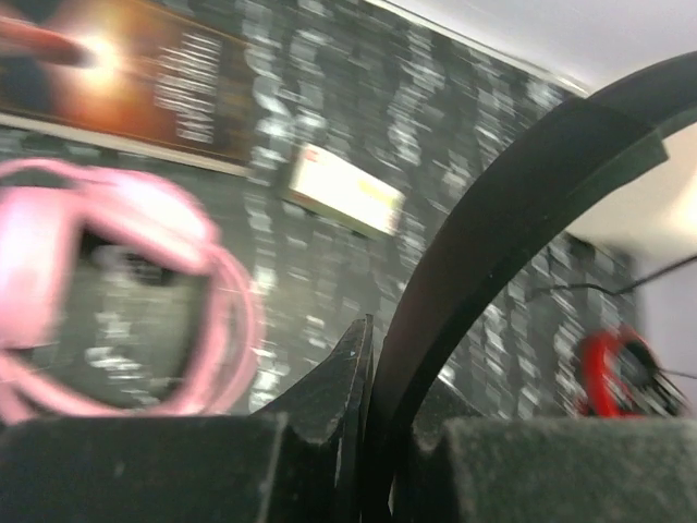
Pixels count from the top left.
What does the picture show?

A blurry view past a dark gripper and a curved black strip shows pink headphones, a small pale box, a dark poster-like item and a red object on a dark patterned surface.

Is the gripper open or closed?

Closed, or nearly so.

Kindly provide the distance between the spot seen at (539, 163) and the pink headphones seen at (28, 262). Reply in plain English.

My estimate is 32.3 cm.

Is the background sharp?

No, it's motion-blurred.

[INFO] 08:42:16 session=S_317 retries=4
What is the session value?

The session value is S_317.

